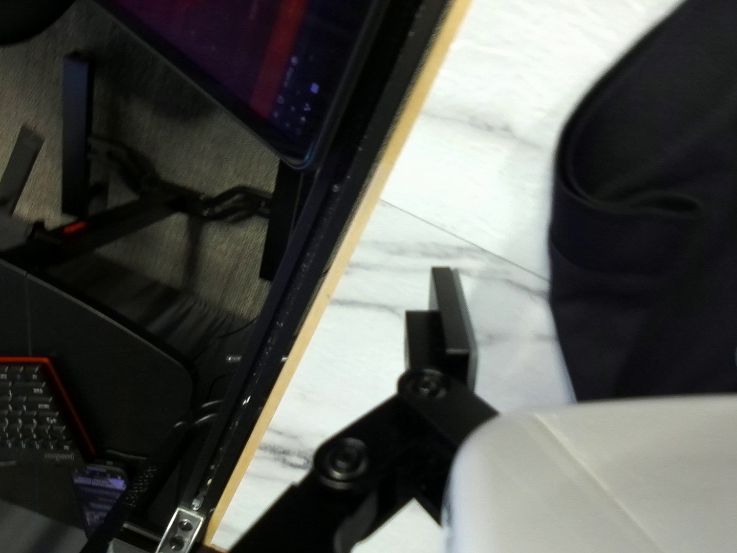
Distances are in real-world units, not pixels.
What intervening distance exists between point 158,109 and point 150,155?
10.3cm

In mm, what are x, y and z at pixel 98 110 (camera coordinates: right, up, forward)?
(-560, 344, 1143)

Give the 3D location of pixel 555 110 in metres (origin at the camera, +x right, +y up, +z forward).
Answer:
(0.069, 0.061, 0.198)

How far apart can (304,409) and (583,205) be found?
0.572 feet

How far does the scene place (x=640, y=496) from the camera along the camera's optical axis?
63 millimetres

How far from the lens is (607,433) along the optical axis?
0.072 meters

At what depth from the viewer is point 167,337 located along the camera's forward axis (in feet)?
3.743

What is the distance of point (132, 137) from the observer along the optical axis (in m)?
1.156

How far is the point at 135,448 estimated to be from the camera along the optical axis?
0.608 metres

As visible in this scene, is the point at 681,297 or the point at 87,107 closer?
the point at 681,297

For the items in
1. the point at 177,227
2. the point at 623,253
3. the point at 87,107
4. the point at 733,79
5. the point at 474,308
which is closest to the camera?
the point at 733,79

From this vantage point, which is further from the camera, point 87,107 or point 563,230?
point 87,107

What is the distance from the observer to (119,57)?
1083mm

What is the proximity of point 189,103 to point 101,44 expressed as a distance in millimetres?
197

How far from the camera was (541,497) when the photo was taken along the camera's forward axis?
65mm

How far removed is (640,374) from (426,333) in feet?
0.541

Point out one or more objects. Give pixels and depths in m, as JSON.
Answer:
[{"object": "bench", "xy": [415, 221], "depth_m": 0.227}, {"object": "screen", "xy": [231, 51], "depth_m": 0.220}]

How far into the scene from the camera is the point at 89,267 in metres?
1.219
